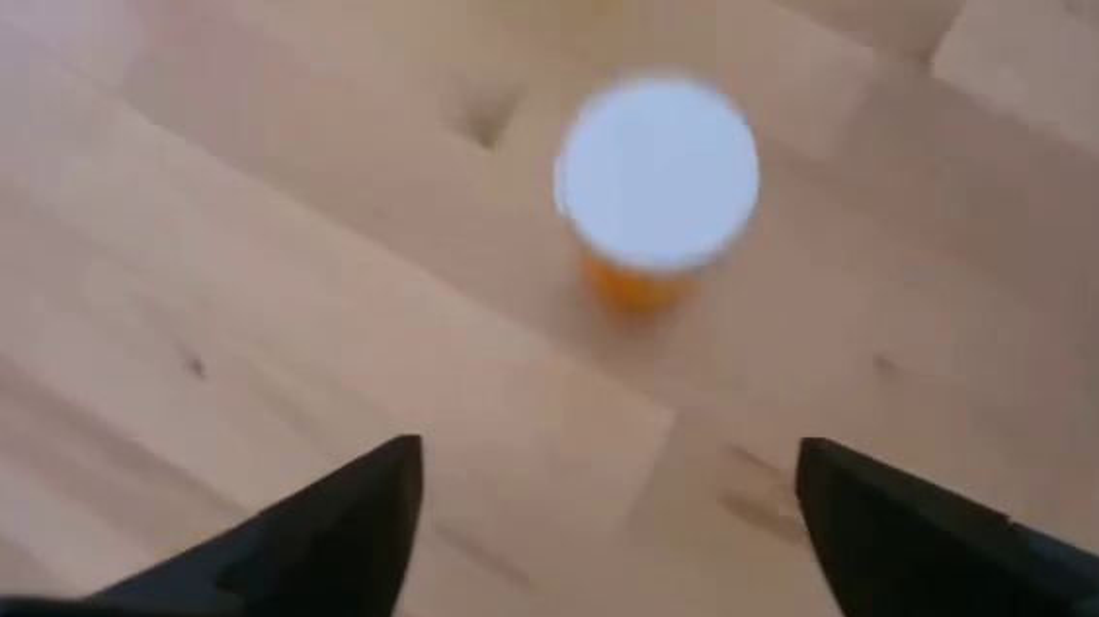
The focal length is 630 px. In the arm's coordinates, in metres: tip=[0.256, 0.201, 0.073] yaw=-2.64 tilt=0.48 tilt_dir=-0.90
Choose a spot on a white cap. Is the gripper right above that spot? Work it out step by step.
White cap: at (658, 164)
Spot straight below the gripper: (616, 444)
Gap right in the picture: about 0.010 m
Gap up in the picture: about 0.063 m
Picture right, in the arm's axes = (cos(yaw), sin(yaw)) = (cos(-2.64), sin(-2.64)) = (-0.877, -0.481)
Picture up, in the arm's axes = (-sin(yaw), cos(yaw)) = (0.481, -0.877)
Move = gap right * picture right + gap up * picture up = 0.010 * (-0.877, -0.481) + 0.063 * (0.481, -0.877) = (0.022, -0.060) m
Target = tip + move = (0.256, 0.201) + (0.022, -0.060) = (0.278, 0.141) m
Length of the move = sqrt(0.022^2 + (-0.060)^2) = 0.064 m
Lined up (within 0.02 m)? 0.064 >= 0.02, so no
